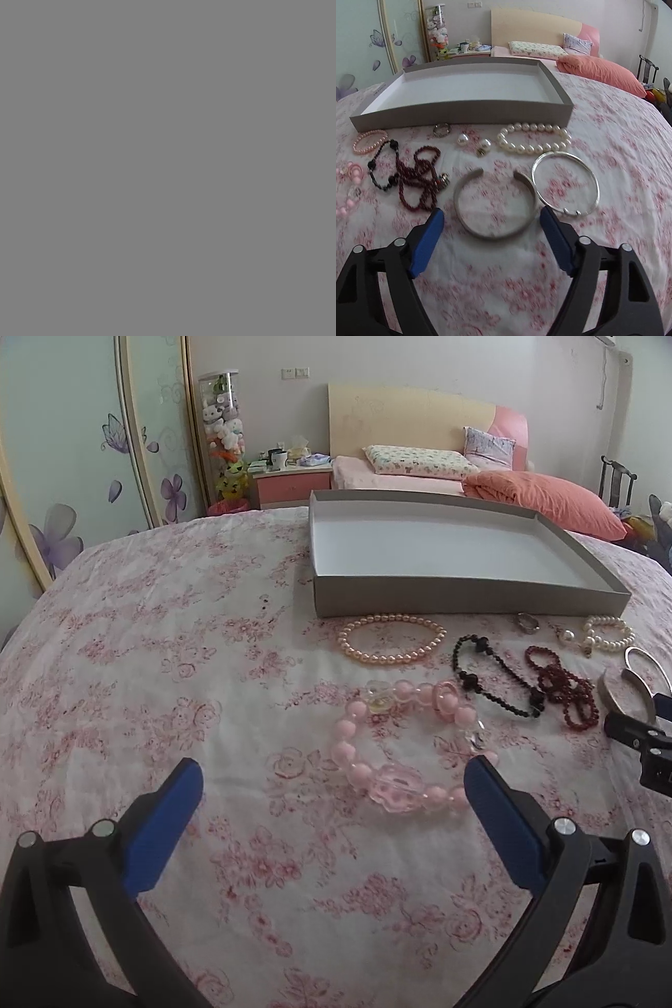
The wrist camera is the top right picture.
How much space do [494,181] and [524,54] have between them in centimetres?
171.9

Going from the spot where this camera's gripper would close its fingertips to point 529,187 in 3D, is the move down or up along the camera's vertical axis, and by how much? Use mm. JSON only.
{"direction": "up", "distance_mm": 19}

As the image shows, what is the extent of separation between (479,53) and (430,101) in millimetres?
1713

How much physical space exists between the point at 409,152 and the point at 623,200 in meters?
0.24

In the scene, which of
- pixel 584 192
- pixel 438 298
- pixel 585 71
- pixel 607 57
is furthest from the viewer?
pixel 607 57

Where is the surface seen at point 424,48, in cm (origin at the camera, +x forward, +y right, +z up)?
(146.7, -101.4, 157.6)

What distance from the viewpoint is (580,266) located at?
0.185ft

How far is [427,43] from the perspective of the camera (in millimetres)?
1445

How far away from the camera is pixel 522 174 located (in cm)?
14.2

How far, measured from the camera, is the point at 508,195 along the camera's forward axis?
5.29 inches

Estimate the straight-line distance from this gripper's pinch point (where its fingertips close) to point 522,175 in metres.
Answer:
0.04

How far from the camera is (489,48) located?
1.52m

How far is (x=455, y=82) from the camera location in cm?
26.7

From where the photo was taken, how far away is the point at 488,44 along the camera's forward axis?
1602 millimetres

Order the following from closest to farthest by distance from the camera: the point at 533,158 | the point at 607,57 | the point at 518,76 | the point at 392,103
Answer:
the point at 533,158 → the point at 392,103 → the point at 518,76 → the point at 607,57

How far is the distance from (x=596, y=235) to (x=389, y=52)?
1.73 metres

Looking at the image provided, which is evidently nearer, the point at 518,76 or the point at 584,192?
the point at 584,192

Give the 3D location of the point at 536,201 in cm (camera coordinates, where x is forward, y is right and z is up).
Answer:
(12.8, 2.7, -2.7)

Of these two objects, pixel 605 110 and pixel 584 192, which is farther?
pixel 605 110

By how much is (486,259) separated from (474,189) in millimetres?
60

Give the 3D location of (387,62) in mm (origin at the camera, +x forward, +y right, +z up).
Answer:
(896, -1019, 950)

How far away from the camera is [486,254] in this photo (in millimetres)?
104

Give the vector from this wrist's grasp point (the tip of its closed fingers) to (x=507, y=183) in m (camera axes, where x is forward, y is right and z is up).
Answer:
(0.012, 0.012, 0.022)

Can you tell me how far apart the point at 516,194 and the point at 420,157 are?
0.352 ft

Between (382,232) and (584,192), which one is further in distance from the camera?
(584,192)

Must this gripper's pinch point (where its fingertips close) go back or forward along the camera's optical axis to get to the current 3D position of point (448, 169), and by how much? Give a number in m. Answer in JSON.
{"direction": "forward", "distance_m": 0.018}

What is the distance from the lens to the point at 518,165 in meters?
0.15
